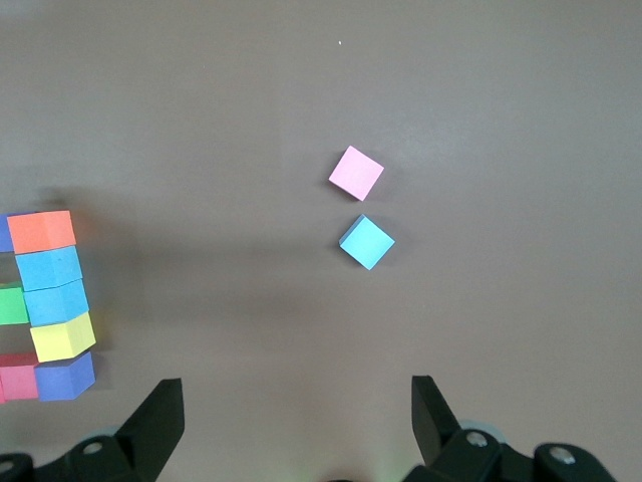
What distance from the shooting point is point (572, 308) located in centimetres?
65.6

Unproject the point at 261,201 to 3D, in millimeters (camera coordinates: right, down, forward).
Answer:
(-103, -69, 647)

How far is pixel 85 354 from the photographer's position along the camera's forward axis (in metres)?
0.68

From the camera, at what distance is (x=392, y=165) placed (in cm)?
63.0

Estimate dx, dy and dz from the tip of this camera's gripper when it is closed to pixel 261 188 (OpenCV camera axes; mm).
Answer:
(-92, -150, 480)

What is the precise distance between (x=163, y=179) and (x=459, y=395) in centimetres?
63.7

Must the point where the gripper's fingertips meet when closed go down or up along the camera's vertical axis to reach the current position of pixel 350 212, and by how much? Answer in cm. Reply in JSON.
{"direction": "up", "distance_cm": 11.0}

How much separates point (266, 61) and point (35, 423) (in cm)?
78.1

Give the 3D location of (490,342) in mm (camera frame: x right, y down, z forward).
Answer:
(289, 174, 671)

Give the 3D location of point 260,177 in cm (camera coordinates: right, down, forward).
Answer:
(-10.4, -10.8, 64.1)

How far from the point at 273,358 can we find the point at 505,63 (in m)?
0.62

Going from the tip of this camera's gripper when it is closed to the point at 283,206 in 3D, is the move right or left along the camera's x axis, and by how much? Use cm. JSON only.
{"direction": "left", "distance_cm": 5.6}

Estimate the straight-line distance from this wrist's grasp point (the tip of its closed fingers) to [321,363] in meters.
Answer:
0.55

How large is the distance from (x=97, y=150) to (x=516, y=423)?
2.852 ft

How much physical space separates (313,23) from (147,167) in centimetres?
35.4

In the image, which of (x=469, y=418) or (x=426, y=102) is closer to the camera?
(x=426, y=102)

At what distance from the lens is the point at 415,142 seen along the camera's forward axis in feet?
2.05

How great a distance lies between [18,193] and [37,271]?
0.510ft

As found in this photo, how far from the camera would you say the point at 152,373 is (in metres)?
0.70

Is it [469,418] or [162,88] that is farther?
[469,418]

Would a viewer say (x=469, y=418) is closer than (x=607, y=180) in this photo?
No

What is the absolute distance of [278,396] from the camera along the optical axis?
2.295 feet

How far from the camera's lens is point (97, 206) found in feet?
2.16

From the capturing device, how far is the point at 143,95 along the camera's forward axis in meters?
0.63

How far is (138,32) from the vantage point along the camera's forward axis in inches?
24.14
